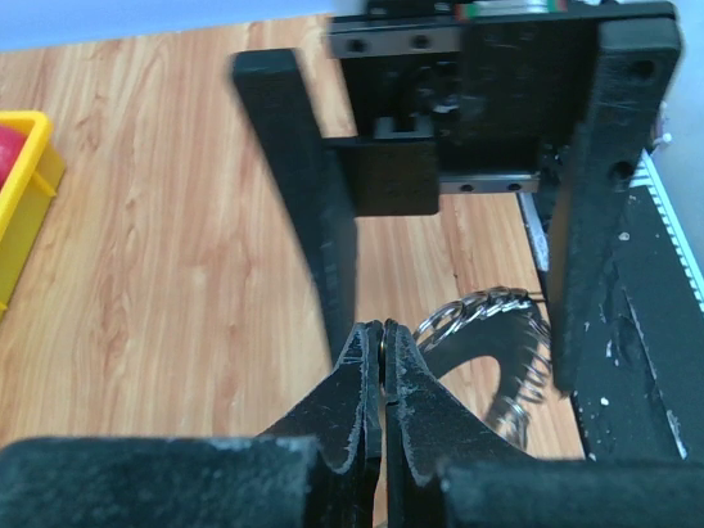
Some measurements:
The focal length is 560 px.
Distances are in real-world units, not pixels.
**Question:** Calculate the distance from the spot at pixel [298, 165] to the spot at pixel [682, 163].
**Answer:** In the real scene, the spot at pixel [298, 165] and the spot at pixel [682, 163] are separated by 46.4 cm, point to point.

**Question:** From where the camera sits, does the spot at pixel [64, 10] lie nearer than the spot at pixel [574, 122]? (yes/no)
**Answer:** no

**Question:** Find the distance between the spot at pixel [686, 4] and the camera.
**Answer:** Relative to the camera, the spot at pixel [686, 4] sits at a depth of 61.6 cm.

**Question:** Judge whether the spot at pixel [298, 165] lies more than 8.1 cm away from the camera. (yes/no)
**Answer:** yes

**Question:** Find the distance between the spot at pixel [682, 163] and the camera.
**Answer:** Looking through the camera, the spot at pixel [682, 163] is about 50.1 cm away.

**Question:** what is distance of the spot at pixel [122, 201] to the camera
**Answer:** Looking through the camera, the spot at pixel [122, 201] is about 56.0 cm away.

**Question:** How far is the spot at pixel [64, 10] away from the spot at pixel [686, 4]?
**Answer:** Taking depth into account, the spot at pixel [64, 10] and the spot at pixel [686, 4] are 75.7 cm apart.

